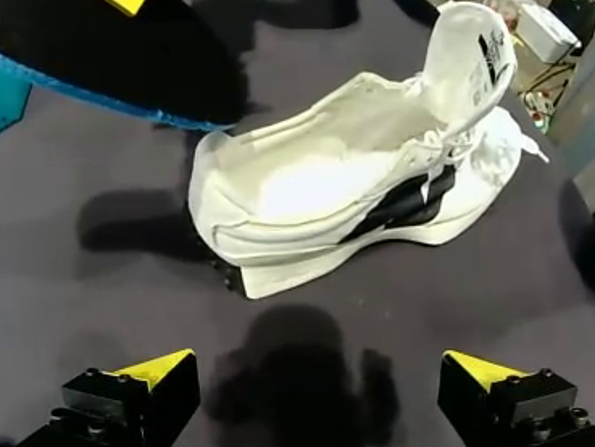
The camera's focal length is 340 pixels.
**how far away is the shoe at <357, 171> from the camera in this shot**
approx. 10.5 inches

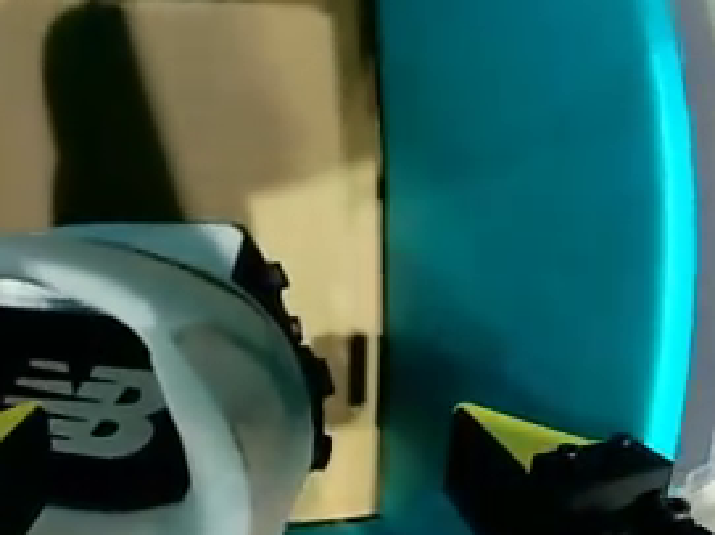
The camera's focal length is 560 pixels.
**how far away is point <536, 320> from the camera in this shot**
approx. 4.9 inches

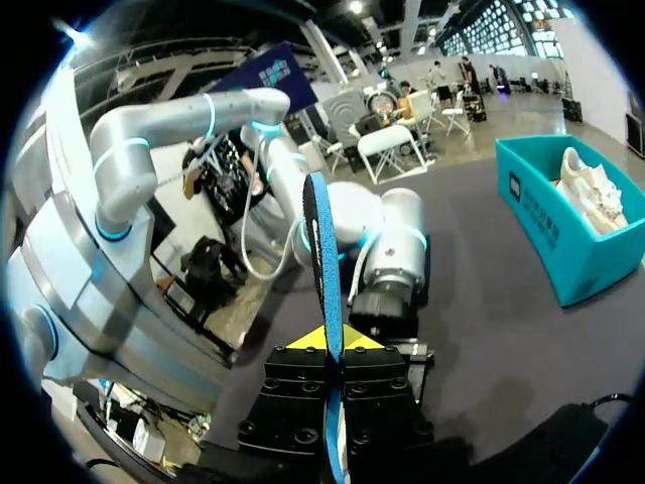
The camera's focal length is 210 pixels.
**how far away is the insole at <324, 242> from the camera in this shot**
approx. 3.6 inches

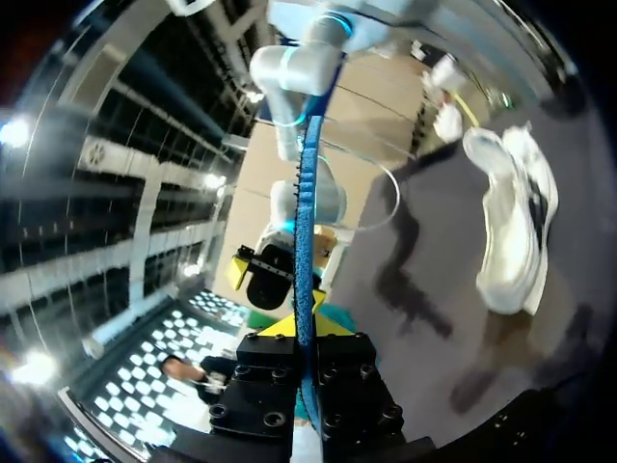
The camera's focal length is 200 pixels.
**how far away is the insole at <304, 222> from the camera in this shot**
approx. 3.4 inches

